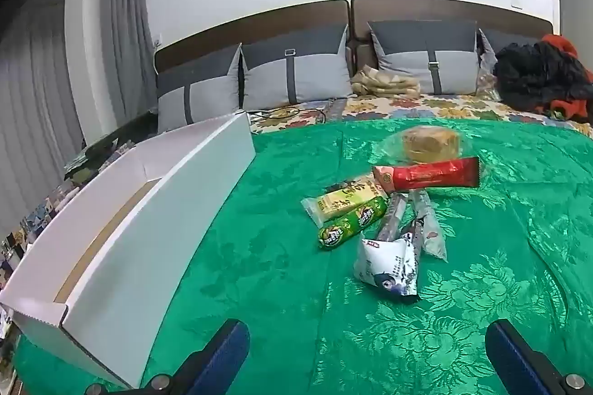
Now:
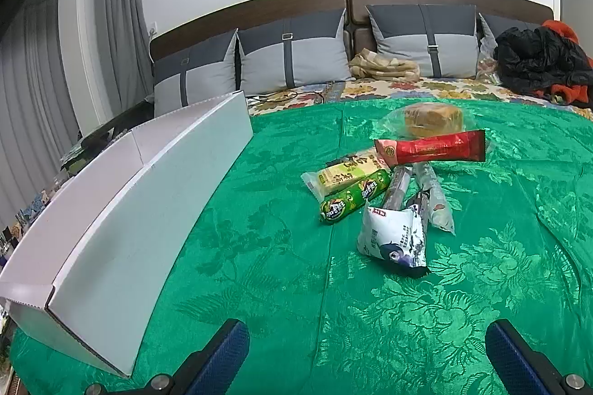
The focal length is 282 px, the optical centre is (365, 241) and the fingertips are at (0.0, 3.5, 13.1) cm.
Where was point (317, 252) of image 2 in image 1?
[315, 277]
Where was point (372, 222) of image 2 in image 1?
[366, 253]
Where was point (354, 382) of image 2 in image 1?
out of view
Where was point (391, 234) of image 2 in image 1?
[383, 265]
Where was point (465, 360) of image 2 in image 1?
[451, 382]
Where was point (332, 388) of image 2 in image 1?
out of view
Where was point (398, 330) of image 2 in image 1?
[389, 353]
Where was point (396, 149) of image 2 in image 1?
[393, 176]
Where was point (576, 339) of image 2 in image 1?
[561, 361]
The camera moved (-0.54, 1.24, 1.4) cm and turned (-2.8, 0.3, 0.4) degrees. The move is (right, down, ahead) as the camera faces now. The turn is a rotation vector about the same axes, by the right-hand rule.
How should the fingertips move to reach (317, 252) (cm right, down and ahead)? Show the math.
In image 1: (315, 277)
Lens distortion: too large to triangulate
Estimated depth ≈ 25.5 cm
Right of the camera = (x - centre x) × depth / focal length = (317 - 365) × 25.5 / 282 = -4.3 cm
Down from the camera = (y - centre y) × depth / focal length = (252 - 241) × 25.5 / 282 = 1.0 cm
Offset = (right, down, depth) - fingertips = (-4.3, 1.0, 25.5) - (0.0, 3.5, 13.1) = (-4.3, -2.5, 12.4) cm
Between the fingers? no
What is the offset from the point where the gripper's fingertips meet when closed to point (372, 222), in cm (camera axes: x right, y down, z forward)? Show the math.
In image 1: (366, 253)
Lens distortion: small
With the camera's turn undone = (366, 253) rotated by (2.8, -0.3, -0.4) degrees = (365, 239)
Shift in y = 239 - 222 = 17 px
Pixels from centre = 239 - 241 = -2 px
Depth = (focal length × move down - pixels from centre × move ahead) / shift = (282 × 1.24 - (-2) × 1.4) / 17 = (349.68 - (-2.8)) / 17 = 352.48 / 17 = 20.7 cm
Right of the camera = (x - centre x) × depth / focal length = (372 - 365) × 20.7 / 282 = 0.5 cm
Down from the camera = (y - centre y) × depth / focal length = (222 - 241) × 20.7 / 282 = -1.4 cm
Offset = (right, down, depth) - fingertips = (0.5, -1.4, 20.7) - (0.0, 3.5, 13.1) = (0.5, -4.9, 7.6) cm
Between the fingers? no
